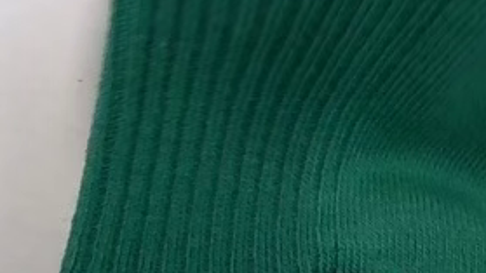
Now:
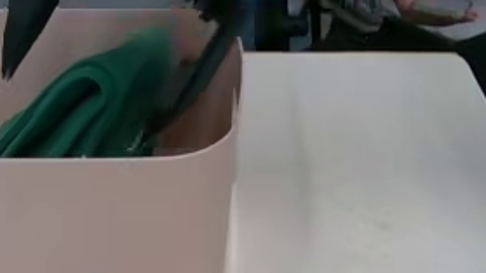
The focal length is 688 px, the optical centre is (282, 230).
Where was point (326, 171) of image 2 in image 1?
out of view
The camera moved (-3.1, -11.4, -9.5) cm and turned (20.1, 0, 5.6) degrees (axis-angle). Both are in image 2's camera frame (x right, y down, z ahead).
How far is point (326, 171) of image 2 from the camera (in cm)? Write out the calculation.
Same point in image 1: out of view, so can't triangulate
Estimated depth: about 46.4 cm
